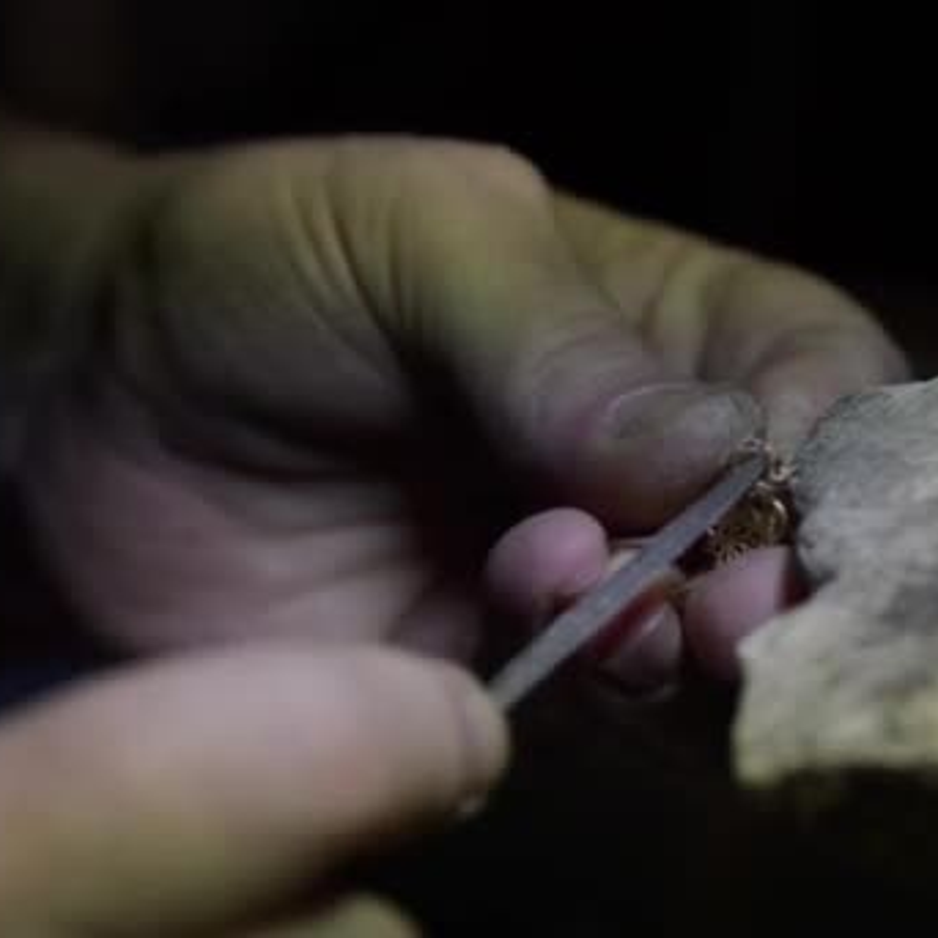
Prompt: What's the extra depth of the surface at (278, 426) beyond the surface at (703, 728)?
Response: 85 mm

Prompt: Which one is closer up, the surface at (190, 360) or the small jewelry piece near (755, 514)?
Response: The small jewelry piece near (755, 514)

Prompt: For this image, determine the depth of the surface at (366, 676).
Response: 317 mm

